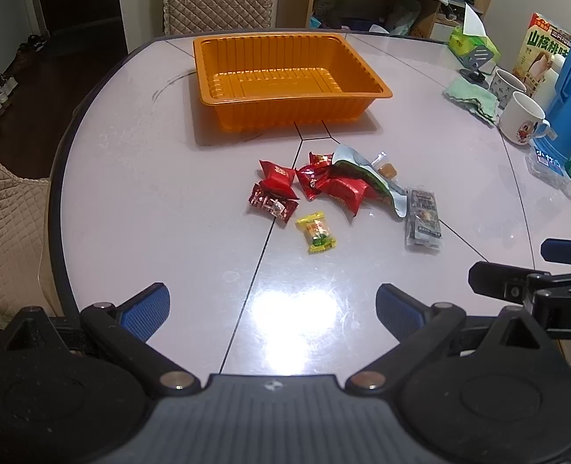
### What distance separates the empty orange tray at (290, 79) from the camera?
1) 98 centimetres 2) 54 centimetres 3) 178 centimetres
2) 54 centimetres

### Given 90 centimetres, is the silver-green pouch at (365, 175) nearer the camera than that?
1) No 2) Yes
2) Yes

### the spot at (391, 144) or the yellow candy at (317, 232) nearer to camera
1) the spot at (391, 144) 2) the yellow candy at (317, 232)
2) the yellow candy at (317, 232)

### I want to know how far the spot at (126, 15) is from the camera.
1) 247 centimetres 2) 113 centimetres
2) 113 centimetres

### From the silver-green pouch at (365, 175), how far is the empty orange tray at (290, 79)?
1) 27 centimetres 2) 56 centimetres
1) 27 centimetres

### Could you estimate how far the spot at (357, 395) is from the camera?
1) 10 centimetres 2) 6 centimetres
2) 6 centimetres

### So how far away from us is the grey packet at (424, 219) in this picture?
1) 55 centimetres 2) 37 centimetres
2) 37 centimetres

